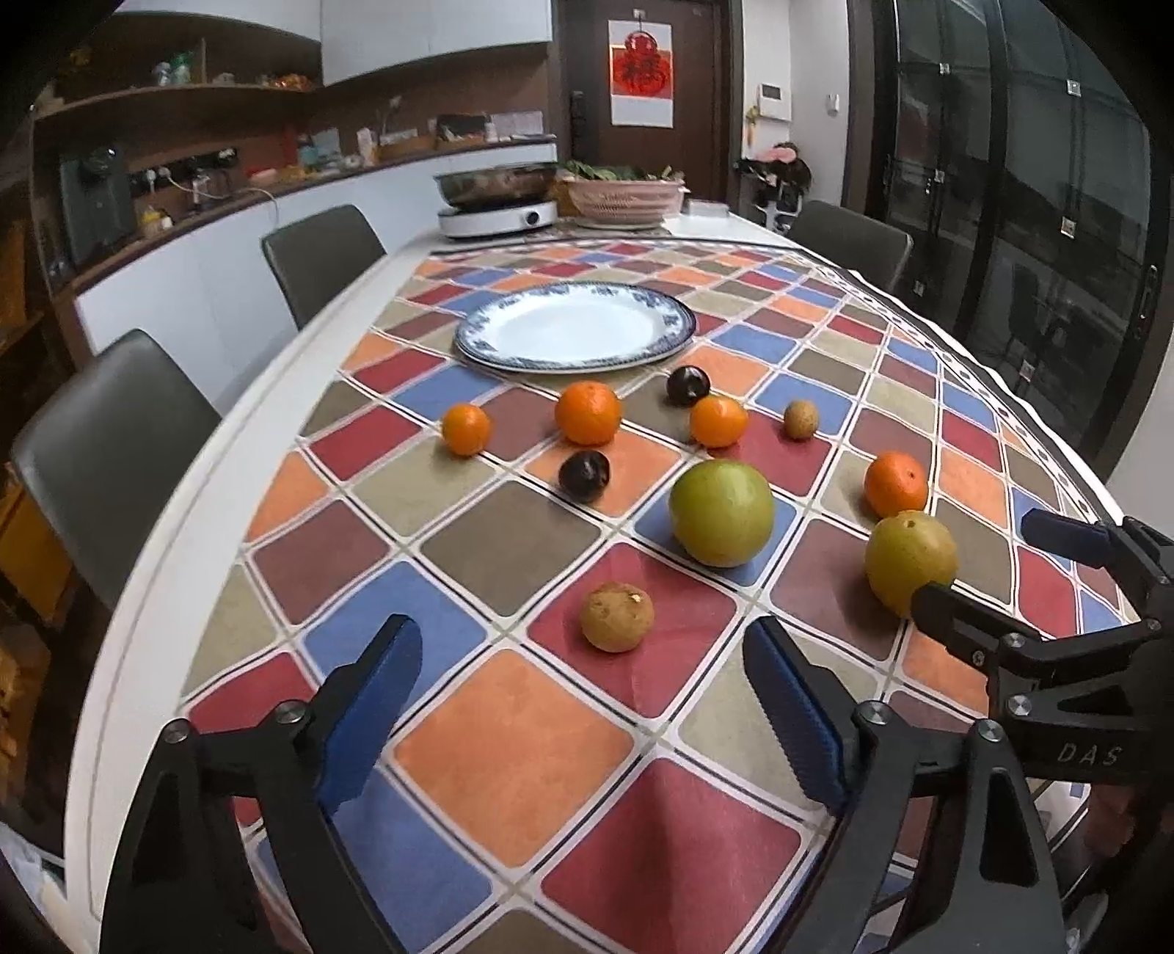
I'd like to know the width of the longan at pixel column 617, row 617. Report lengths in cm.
About 2.8 cm across.
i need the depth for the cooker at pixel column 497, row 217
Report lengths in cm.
Somewhere near 71.1 cm.
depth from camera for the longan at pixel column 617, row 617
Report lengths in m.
0.163 m.
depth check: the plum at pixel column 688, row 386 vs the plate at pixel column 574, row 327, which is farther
Probably the plate.
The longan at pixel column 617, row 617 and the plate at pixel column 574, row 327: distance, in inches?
They're about 12.3 in apart.
